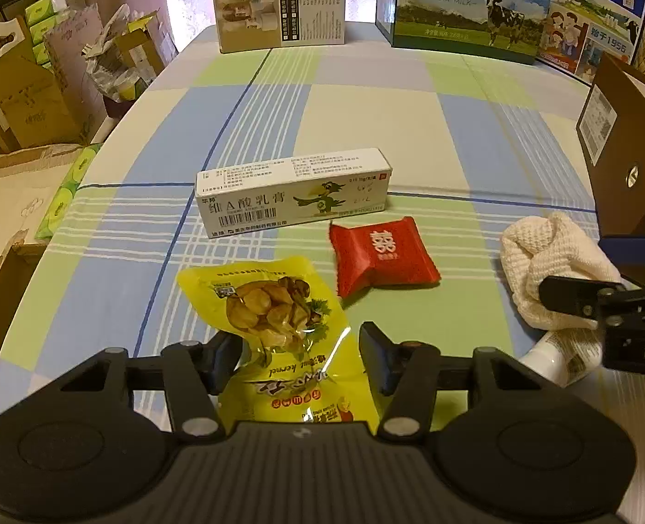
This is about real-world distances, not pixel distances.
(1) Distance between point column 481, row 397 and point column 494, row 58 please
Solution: about 0.580 m
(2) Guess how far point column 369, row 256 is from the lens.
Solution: about 0.191 m
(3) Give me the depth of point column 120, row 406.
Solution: about 0.059 m
